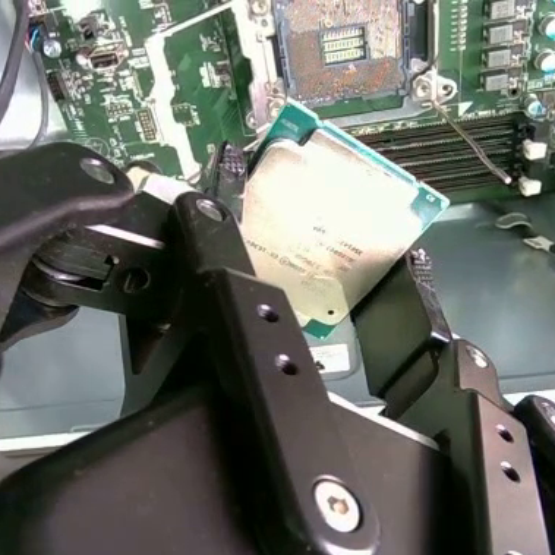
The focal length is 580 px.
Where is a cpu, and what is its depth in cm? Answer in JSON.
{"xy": [337, 235], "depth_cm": 15.1}
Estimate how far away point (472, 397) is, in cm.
10.6
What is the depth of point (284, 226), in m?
0.15
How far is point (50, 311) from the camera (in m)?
0.12
